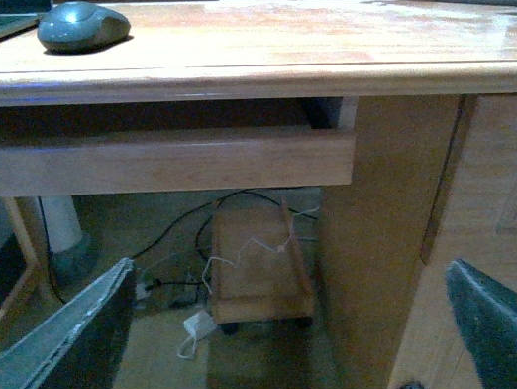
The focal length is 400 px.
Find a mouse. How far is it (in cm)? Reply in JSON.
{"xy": [82, 26], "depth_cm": 33.3}
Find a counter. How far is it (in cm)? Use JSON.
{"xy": [335, 42], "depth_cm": 38.7}
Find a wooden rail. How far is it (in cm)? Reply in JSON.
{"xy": [148, 162], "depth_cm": 33.4}
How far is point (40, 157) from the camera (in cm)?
32.6
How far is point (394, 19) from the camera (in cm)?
51.2
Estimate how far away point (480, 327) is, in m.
0.088
